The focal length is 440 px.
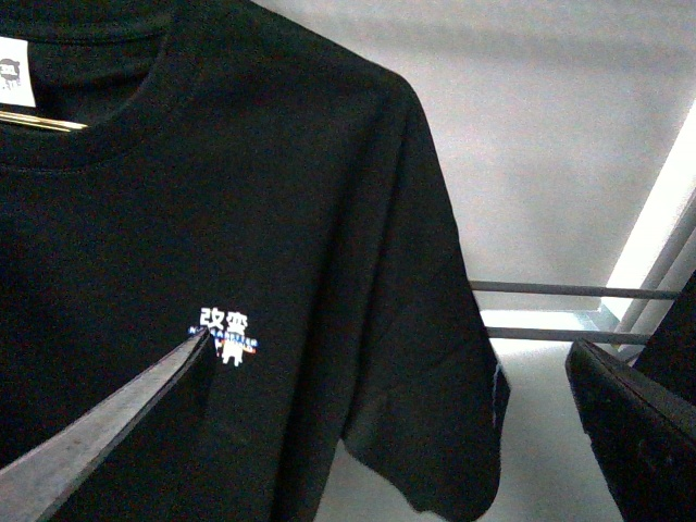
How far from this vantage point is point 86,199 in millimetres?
233

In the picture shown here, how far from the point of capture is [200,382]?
0.296ft

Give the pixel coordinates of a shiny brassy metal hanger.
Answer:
(45,123)

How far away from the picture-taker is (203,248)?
0.853 feet

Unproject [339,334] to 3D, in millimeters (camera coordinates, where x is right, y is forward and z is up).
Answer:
(-5, 294, -45)

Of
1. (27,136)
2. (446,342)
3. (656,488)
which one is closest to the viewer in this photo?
(656,488)

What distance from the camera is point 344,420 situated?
0.323m

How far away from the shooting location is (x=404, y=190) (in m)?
0.260

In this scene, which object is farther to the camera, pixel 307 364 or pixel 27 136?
pixel 307 364

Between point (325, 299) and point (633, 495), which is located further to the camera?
point (325, 299)

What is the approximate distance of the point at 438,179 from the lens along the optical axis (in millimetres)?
267

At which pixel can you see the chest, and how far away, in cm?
(271, 218), 25.4 cm

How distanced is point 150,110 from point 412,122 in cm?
14.0

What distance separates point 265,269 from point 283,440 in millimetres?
139

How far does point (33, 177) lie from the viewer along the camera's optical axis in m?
0.225

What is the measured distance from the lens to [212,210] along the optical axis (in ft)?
0.818

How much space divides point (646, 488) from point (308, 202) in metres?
0.205

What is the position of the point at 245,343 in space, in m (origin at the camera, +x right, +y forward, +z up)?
(-0.068, 0.287, -0.050)
